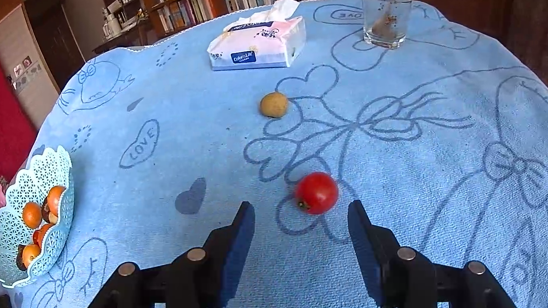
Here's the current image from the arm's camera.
### Advising a photographer using on-camera flash on two matching objects: which risks being overexposed, the longan or the tomato at (316, 192)?
the tomato

### Taking the top-left corner as the origin, which would have the maximum y pixel coordinate, the longan or the tomato at (316, 192)?
the tomato

### Would shoving the cloth at (423, 200) rightward bring it closer to the middle of the picture?
no

